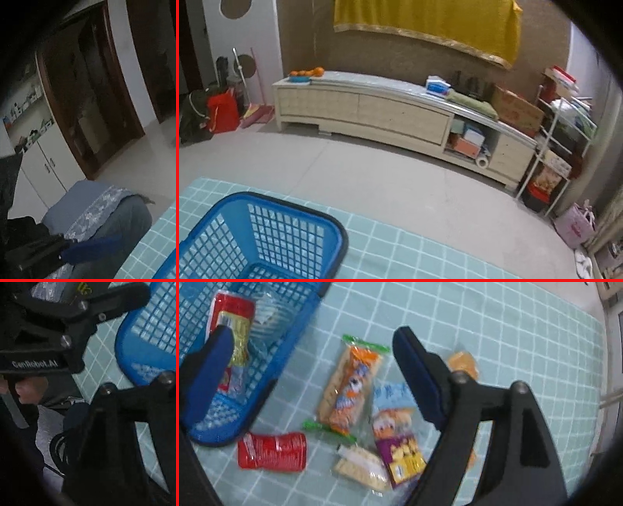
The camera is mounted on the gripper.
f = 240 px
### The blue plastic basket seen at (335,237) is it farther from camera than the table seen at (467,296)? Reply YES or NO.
NO

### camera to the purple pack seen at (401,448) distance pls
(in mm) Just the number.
211

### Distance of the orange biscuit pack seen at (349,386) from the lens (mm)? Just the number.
244

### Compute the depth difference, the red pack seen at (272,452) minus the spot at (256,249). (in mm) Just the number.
-141

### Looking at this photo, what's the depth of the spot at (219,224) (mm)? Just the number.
297

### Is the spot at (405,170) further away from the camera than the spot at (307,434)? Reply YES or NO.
YES

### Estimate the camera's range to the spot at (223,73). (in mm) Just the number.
1373

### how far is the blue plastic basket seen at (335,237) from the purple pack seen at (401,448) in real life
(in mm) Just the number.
269

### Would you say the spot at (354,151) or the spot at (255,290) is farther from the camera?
spot at (354,151)

